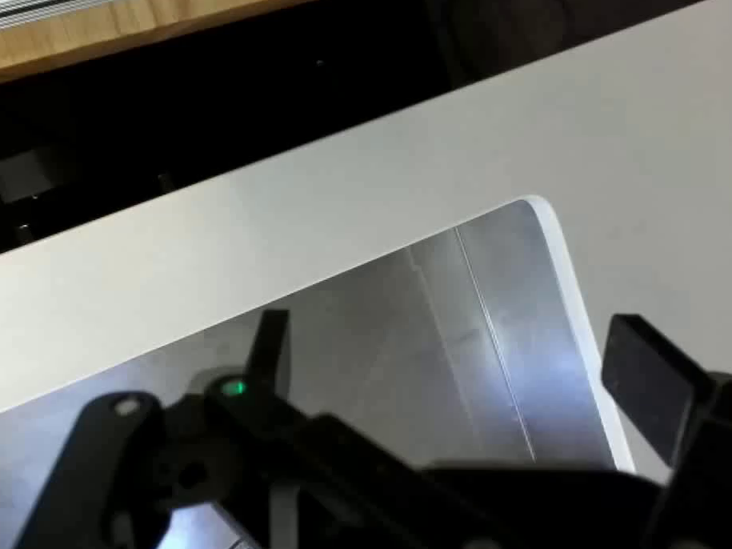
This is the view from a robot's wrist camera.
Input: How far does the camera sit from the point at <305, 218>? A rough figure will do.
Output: Looks like 35 cm.
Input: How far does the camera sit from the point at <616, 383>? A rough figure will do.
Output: Looks like 16 cm.
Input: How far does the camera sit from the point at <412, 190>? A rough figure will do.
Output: Looks like 37 cm.
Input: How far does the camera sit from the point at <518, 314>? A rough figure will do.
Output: Looks like 51 cm.
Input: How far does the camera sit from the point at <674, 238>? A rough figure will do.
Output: Looks like 43 cm.
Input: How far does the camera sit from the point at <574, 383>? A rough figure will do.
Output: Looks like 46 cm.
